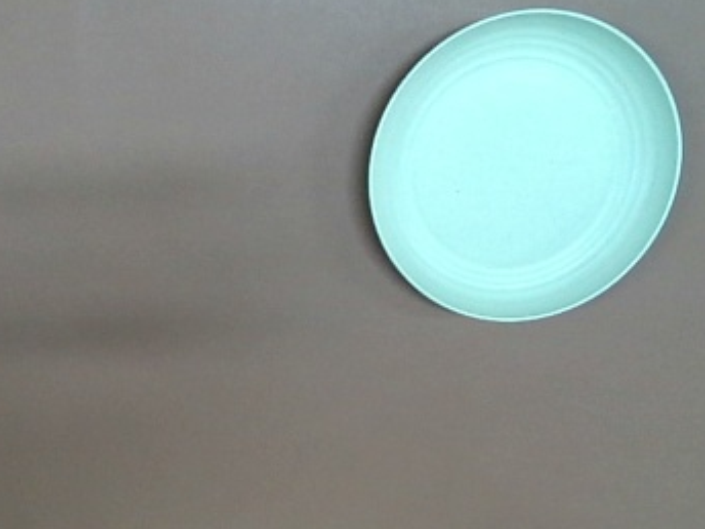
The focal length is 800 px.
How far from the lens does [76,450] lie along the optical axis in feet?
2.105

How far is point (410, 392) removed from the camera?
65.8cm

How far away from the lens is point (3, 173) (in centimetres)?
57.6

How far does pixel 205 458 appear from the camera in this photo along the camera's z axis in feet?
2.151

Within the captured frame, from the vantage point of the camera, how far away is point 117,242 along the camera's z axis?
1.968 feet

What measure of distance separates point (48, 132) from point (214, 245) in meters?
0.150

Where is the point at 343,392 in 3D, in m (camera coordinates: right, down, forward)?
(-0.009, 0.105, 0.652)

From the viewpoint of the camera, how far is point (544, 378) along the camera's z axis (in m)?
0.666

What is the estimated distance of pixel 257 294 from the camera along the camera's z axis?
622mm

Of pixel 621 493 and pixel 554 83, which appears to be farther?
pixel 621 493

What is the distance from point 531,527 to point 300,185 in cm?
36.3

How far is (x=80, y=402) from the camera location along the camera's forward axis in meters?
0.631

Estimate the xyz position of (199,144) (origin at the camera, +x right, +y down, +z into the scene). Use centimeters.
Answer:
(-11.4, -8.9, 58.7)

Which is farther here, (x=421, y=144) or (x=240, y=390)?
(x=240, y=390)

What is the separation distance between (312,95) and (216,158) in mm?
84

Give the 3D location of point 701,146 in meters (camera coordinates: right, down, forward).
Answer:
(0.252, -0.085, 0.628)

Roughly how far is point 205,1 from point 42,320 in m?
0.276

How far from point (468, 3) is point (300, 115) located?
139 mm

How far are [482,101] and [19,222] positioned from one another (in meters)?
0.358

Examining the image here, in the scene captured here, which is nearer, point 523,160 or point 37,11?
point 37,11

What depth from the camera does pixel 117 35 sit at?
561 mm

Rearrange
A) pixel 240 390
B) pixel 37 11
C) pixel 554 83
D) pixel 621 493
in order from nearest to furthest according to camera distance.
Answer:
pixel 37 11 < pixel 554 83 < pixel 240 390 < pixel 621 493

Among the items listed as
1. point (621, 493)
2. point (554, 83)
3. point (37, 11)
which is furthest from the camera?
point (621, 493)
